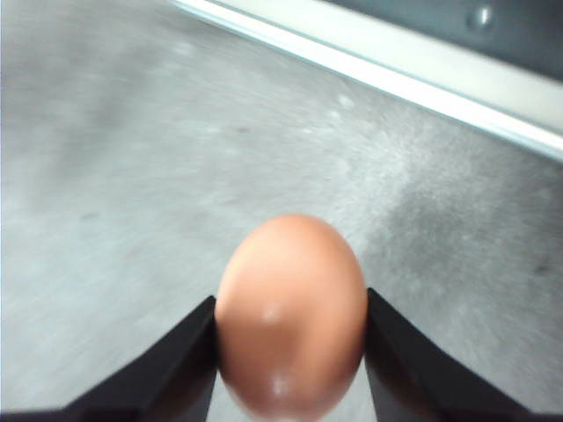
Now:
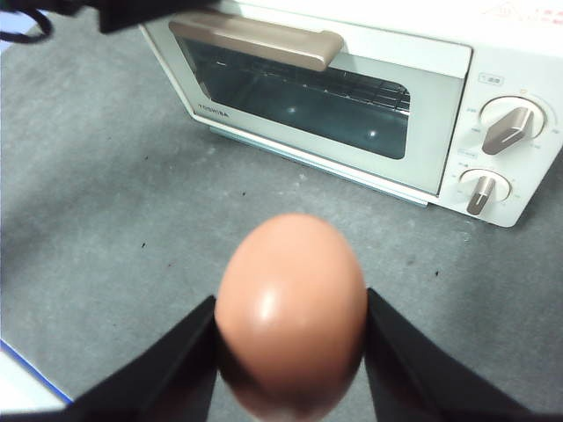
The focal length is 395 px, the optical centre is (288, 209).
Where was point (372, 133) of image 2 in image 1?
[480, 17]
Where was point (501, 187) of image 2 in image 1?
out of view
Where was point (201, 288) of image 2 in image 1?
[186, 297]
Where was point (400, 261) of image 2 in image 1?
[521, 264]
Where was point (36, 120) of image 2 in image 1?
out of view
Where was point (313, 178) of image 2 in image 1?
[364, 104]
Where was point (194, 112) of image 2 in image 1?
out of view
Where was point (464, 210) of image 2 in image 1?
out of view
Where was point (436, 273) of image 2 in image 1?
out of view
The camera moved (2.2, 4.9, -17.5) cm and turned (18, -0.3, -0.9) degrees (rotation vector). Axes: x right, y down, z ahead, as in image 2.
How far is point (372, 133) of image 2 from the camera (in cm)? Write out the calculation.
Same point in image 1: (480, 17)
Lens distortion: small
Without the rotation = (480, 17) rotated by (-18, 0.3, 0.9) degrees = (467, 156)
Parallax in x = 467 − 372 = 95 px
Pixels from centre = 467 − 288 = 179 px
Depth = (focal length × move right − pixels from centre × move ahead) / parallax = (395 × 2.2 − 179 × (-17.5)) / 95 = (869 − (-3132.5)) / 95 = 4001.5 / 95 = 42.1 cm
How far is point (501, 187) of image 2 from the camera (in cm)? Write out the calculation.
Same point in image 1: out of view, so can't triangulate
Depth by eye ≈ 29.9 cm
